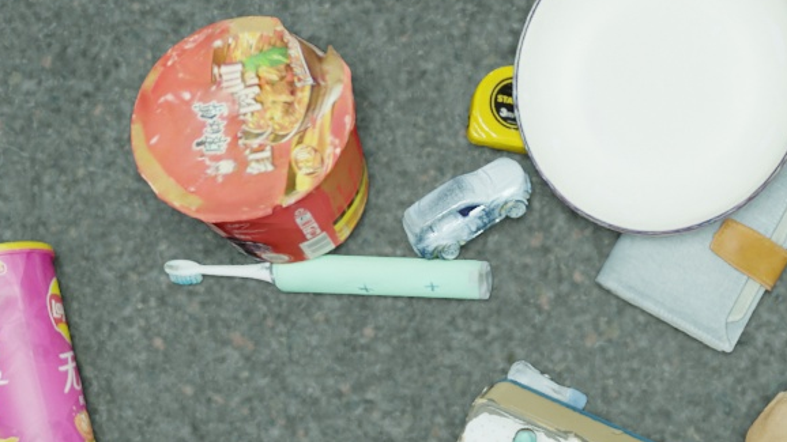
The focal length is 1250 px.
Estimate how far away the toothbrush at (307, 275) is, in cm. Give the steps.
Edges: (165, 267), (493, 281)
Actual size across the view ≈ 22.2 cm
Size in the image = √((493 - 165)² + (281 - 267)²) = 328 px
Distance from the camera = focal length × actual size / size in the image = 1250 × 22.2 / 328 = 84.6 cm
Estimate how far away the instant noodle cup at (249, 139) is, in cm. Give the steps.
Edges: (261, 16), (261, 260)
Actual size across the view ≈ 15.6 cm
Size in the image = 260 - 16 = 244 px
Distance from the camera = focal length × actual size / size in the image = 1250 × 15.6 / 244 = 79.9 cm
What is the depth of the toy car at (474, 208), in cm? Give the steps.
Edges: (410, 245), (526, 172)
Actual size across the view ≈ 9.1 cm
Size in the image = √((526 - 410)² + (245 - 172)²) = 137 px
Distance from the camera = focal length × actual size / size in the image = 1250 × 9.1 / 137 = 83.0 cm
